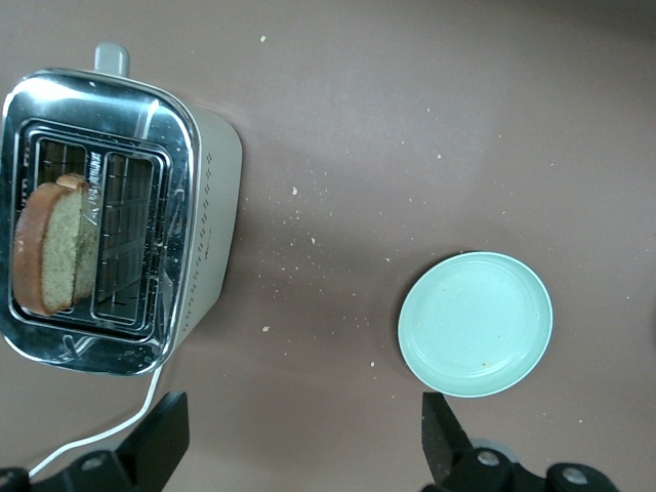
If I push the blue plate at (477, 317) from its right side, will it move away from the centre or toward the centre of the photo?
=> toward the centre
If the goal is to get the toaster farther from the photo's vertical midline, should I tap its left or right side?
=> right
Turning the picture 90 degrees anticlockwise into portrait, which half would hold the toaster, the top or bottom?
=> bottom
